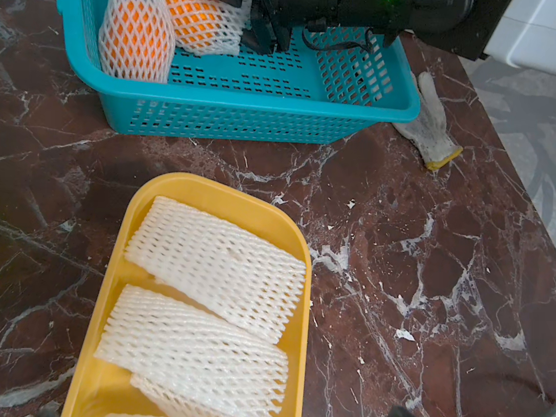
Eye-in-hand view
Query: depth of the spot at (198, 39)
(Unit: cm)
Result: I'd estimate 37.1 cm.
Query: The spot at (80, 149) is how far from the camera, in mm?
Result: About 301 mm from the camera.
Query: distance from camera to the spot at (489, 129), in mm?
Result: 699 mm.
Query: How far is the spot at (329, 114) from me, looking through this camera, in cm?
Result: Roughly 33.0 cm from the viewpoint.
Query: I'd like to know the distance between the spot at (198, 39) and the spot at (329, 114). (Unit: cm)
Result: About 16.6 cm, straight-line.
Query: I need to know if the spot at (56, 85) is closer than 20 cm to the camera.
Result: nope
